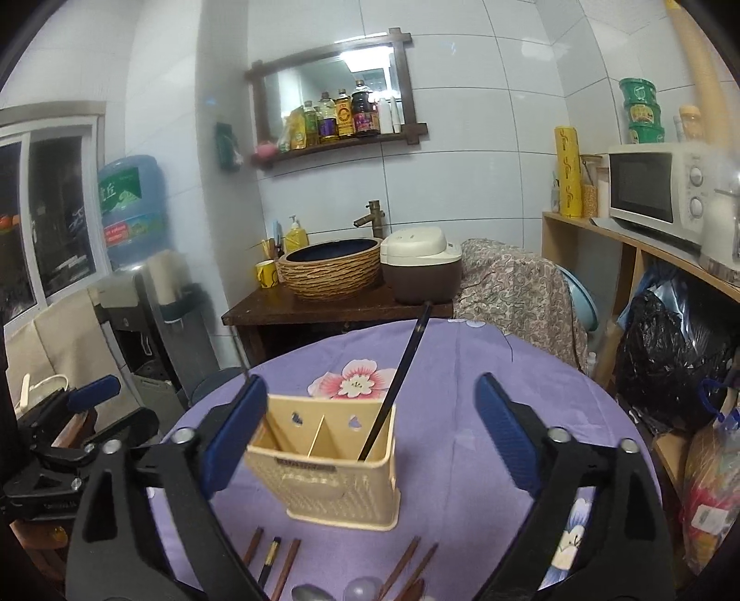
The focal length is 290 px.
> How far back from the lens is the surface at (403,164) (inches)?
Around 42.8 in.
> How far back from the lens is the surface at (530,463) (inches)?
Around 2.5 in.
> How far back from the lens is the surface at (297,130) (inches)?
Around 39.5 in.
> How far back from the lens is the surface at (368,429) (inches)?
Around 9.9 in.
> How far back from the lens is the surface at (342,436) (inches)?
Around 10.2 in.
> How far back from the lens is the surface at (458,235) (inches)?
Around 46.0 in.
